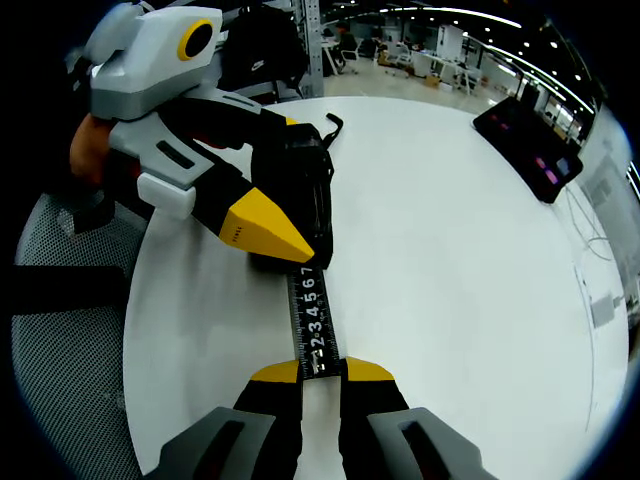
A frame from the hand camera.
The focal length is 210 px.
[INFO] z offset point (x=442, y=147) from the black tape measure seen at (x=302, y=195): 5.0 inches
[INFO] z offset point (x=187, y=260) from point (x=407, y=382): 2.3 inches
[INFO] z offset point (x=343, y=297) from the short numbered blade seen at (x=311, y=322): 1.1 inches
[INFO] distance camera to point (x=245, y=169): 9.5 inches
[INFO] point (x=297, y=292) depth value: 5.5 inches
